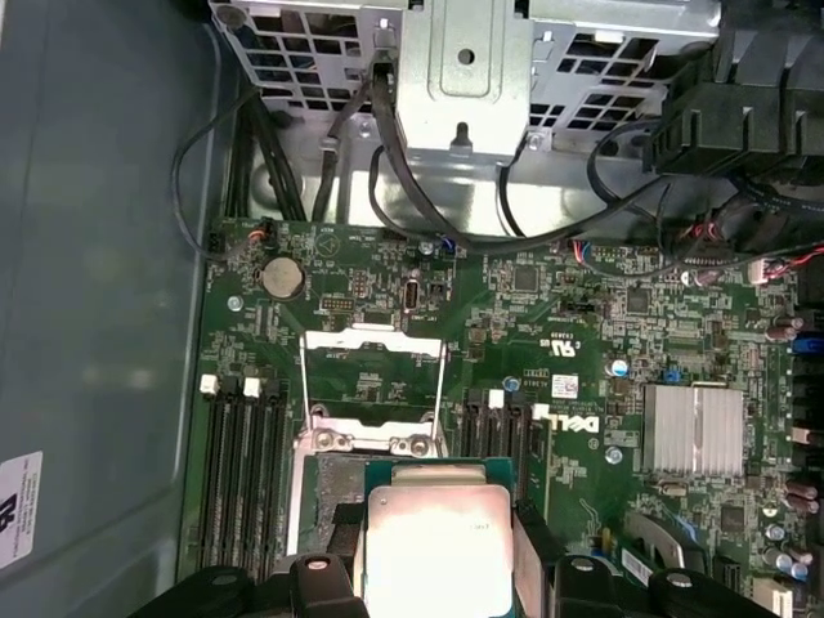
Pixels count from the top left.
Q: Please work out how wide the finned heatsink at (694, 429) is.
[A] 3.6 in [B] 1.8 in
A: [B] 1.8 in
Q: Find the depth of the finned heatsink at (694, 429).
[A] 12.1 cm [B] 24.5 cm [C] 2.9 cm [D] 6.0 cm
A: [B] 24.5 cm
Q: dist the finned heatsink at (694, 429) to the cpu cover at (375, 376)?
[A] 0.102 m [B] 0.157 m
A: [B] 0.157 m
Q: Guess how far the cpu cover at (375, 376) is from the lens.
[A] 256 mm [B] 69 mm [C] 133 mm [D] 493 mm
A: [A] 256 mm
